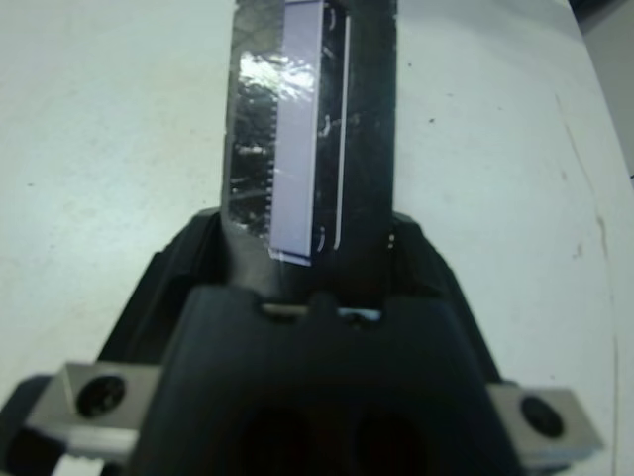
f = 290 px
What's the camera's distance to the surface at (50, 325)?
The distance between the lens and the surface at (50, 325) is 101 millimeters.
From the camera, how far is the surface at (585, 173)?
The surface at (585, 173) is at a depth of 182 millimeters.
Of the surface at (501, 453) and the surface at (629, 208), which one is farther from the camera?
Looking at the surface at (629, 208) and the surface at (501, 453), the one further back is the surface at (629, 208).
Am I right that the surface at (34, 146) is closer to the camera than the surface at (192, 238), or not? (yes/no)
no
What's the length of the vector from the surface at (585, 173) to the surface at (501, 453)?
distance from the surface at (585, 173) to the surface at (501, 453) is roughly 224 millimeters
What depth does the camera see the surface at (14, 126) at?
The estimated depth of the surface at (14, 126) from the camera is 123 millimeters.
